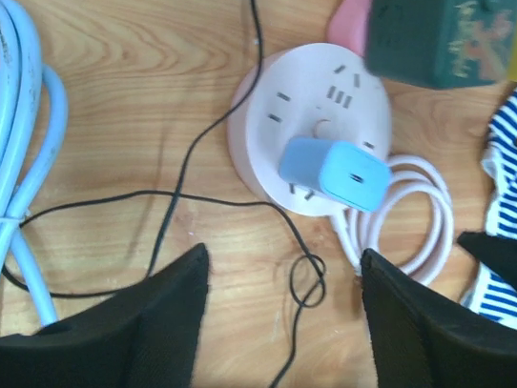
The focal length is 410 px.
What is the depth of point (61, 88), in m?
0.180
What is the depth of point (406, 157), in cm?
30.3
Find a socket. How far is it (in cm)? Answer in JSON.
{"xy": [302, 98], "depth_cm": 23.1}
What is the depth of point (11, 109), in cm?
16.6
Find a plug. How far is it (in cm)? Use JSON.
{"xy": [336, 169], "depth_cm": 19.7}
